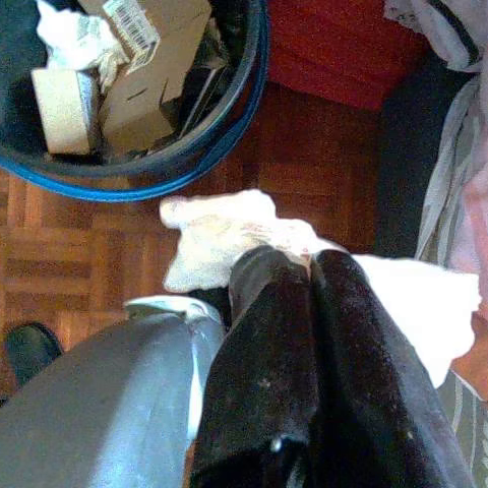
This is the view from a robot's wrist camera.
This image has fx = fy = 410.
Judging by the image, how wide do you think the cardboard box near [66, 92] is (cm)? I'd estimate 5.8 cm.
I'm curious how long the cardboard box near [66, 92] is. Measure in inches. Somewhere around 3.6 in.
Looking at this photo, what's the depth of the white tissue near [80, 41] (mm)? 478 mm or so.
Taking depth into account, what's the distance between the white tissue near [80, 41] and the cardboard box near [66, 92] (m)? About 0.077 m apart.
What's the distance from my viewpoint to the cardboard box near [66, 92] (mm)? Depth: 448 mm.
